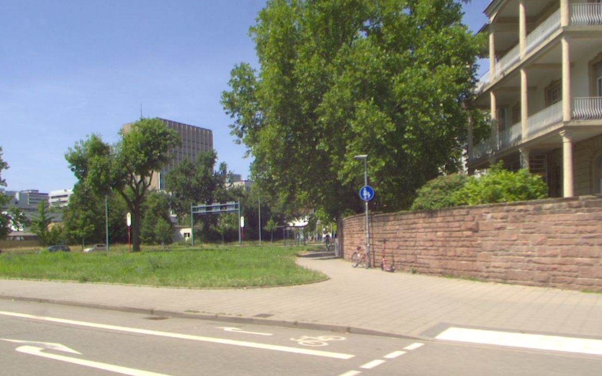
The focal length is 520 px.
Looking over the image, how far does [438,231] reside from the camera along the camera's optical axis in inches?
678

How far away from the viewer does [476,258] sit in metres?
15.6

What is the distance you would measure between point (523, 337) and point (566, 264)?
605cm

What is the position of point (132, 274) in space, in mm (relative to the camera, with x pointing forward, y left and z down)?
(19770, 6551, 3222)

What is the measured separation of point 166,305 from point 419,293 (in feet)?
20.6

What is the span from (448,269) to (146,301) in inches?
376

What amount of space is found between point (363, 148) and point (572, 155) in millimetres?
9771

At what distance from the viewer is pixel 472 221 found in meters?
15.7

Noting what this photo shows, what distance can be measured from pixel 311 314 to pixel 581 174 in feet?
78.5

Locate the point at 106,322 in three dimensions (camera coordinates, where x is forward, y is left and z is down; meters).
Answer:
(10.33, 3.97, 2.64)

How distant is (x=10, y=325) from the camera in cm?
999

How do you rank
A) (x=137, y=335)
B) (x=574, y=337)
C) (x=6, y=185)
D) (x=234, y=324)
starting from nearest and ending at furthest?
(x=574, y=337), (x=137, y=335), (x=234, y=324), (x=6, y=185)

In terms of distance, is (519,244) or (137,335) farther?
(519,244)

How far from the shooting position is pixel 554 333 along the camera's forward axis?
824 cm

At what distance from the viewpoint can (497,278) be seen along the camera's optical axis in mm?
14844

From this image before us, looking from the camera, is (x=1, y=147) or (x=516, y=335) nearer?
(x=516, y=335)

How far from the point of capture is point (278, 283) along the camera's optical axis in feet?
50.0

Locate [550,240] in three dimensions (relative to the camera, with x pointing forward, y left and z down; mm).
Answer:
(13498, -6542, 1338)

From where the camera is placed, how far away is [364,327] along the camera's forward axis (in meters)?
8.69

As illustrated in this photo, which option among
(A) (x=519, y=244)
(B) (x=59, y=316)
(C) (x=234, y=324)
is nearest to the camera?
(C) (x=234, y=324)

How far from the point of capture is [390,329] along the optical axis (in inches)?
342

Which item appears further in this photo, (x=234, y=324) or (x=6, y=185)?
(x=6, y=185)

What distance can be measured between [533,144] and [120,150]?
30763mm
